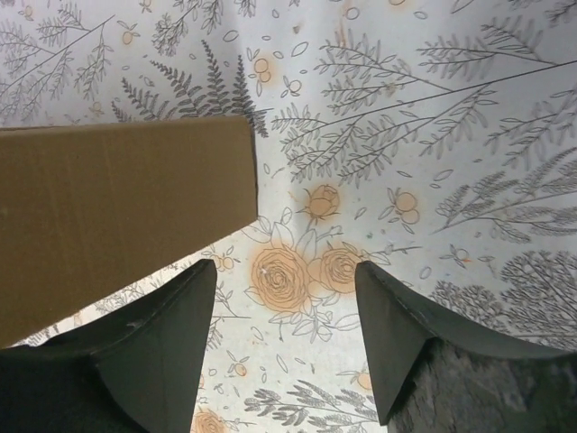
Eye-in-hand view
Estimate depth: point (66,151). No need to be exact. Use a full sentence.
From where the picture was taken, point (66,151) is about 5 inches away.

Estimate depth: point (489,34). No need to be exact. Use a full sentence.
From where the picture was taken, point (489,34) is about 7 inches away.

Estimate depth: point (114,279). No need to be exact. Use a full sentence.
From where the picture was taken, point (114,279) is about 6 inches away.

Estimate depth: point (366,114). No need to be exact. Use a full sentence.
From where the picture was taken, point (366,114) is about 8 inches away.

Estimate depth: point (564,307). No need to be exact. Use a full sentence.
From where the picture was taken, point (564,307) is about 7 inches away.

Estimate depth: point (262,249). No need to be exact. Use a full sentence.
From where the picture was taken, point (262,249) is about 9 inches away.

